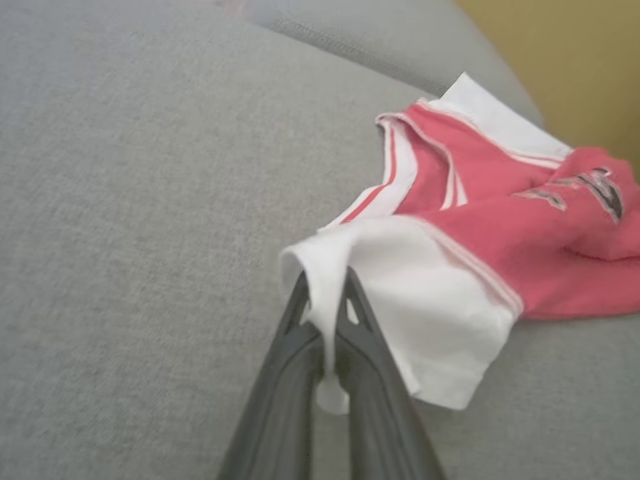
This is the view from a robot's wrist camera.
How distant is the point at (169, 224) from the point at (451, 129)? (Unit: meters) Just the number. 0.249
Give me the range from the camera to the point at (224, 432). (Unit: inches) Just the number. 5.1
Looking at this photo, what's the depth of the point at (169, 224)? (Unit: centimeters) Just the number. 17.0
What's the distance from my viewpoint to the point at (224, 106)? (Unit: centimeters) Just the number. 24.0
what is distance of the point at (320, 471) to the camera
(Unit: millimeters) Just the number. 132
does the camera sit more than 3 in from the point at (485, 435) yep
